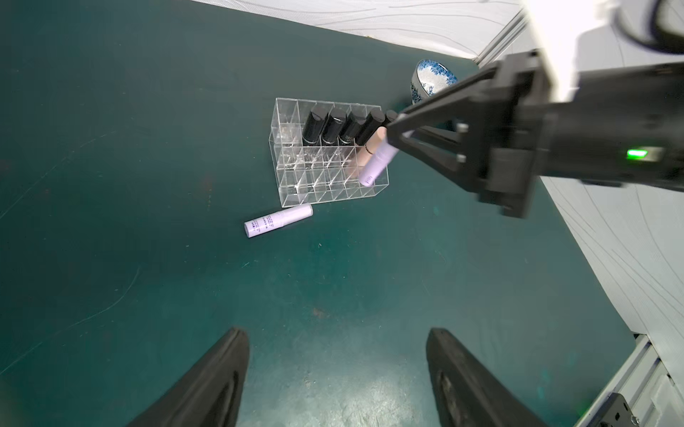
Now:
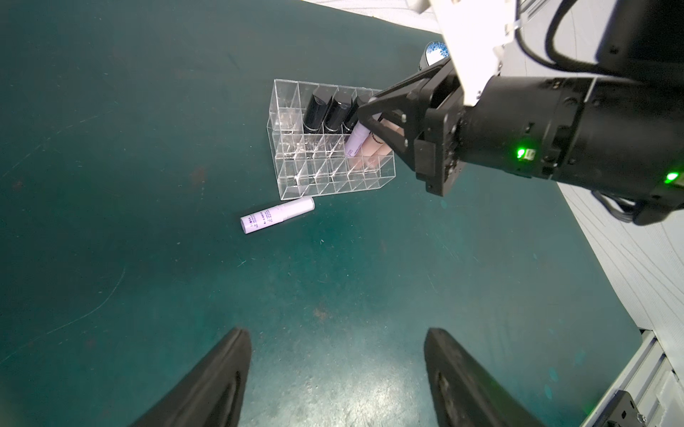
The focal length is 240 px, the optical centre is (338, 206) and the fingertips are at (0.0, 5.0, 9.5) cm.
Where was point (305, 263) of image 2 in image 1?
[304, 265]
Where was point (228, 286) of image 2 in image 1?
[232, 286]
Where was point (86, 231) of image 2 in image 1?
[104, 235]
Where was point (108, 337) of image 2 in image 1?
[122, 331]
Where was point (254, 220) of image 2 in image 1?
[257, 225]
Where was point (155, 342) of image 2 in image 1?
[165, 336]
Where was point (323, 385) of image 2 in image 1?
[320, 380]
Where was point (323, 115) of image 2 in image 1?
[320, 129]
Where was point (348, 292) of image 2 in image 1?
[344, 293]
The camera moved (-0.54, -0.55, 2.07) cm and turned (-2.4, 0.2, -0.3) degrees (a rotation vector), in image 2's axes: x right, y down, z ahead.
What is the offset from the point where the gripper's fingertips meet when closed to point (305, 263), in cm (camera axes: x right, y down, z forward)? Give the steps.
Same point in image 1: (304, 265)
Lens distortion: small
Without the rotation = (304, 265) rotated by (2.4, -0.2, 0.3) degrees = (303, 254)
Disparity in y = 254 - 263 = -9 px, too small to triangulate
Estimated depth ≈ 26.4 cm
Right of the camera ≈ -3.6 cm
Down from the camera ≈ 5.9 cm
From the fingertips = (right, down, depth) - fingertips = (-3.6, 5.9, 26.4) - (0.0, 5.0, 9.5) = (-3.6, 0.9, 16.9) cm
Between the fingers? no
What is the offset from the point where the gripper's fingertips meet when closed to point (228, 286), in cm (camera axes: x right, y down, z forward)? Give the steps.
Same point in image 1: (232, 286)
Lens distortion: small, but non-square pixels can throw off triangulation
Estimated depth ≈ 22.8 cm
Right of the camera ≈ -10.4 cm
Down from the camera ≈ 7.2 cm
From the fingertips = (right, down, depth) - fingertips = (-10.4, 7.2, 22.8) - (0.0, 5.0, 9.5) = (-10.4, 2.2, 13.3) cm
Between the fingers? no
